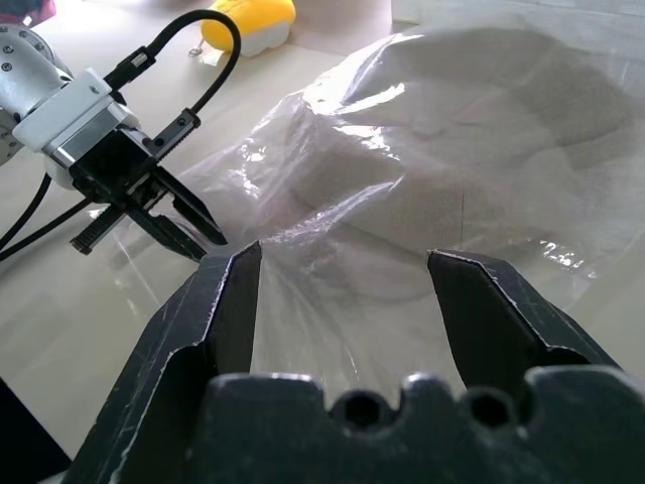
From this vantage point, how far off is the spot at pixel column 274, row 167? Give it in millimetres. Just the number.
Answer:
240
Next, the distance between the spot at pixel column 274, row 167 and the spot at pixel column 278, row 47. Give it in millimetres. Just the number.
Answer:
172
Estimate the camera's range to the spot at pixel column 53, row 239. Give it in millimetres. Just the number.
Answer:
267
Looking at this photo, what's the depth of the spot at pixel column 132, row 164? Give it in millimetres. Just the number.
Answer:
204
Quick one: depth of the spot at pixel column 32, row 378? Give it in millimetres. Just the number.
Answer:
215
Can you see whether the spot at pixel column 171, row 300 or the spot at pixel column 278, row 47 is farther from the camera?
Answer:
spot at pixel column 278, row 47
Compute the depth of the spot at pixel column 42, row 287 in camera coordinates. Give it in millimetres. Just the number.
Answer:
246
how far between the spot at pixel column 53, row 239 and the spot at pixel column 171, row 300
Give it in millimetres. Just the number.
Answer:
251
